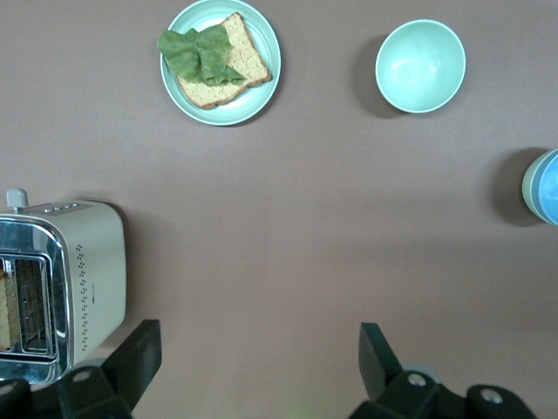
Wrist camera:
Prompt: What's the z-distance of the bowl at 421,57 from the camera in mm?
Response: approximately 545 millimeters

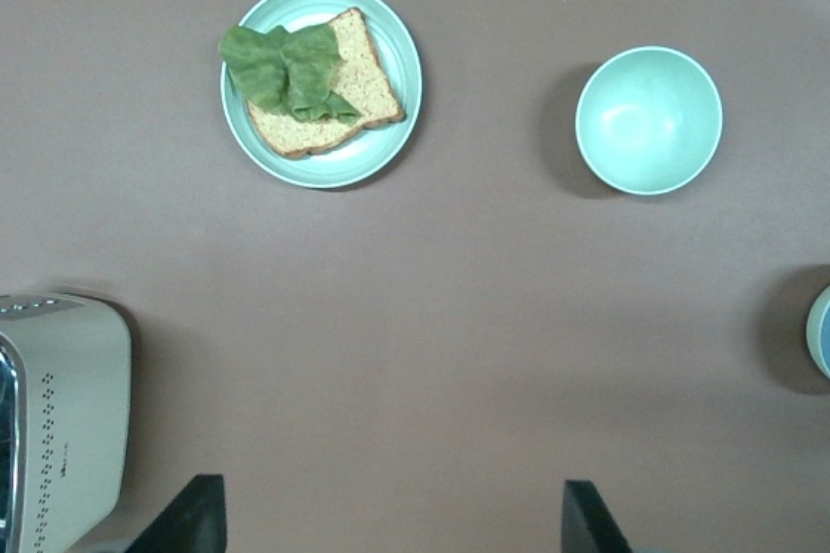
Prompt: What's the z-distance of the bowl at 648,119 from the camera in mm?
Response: approximately 568 millimeters

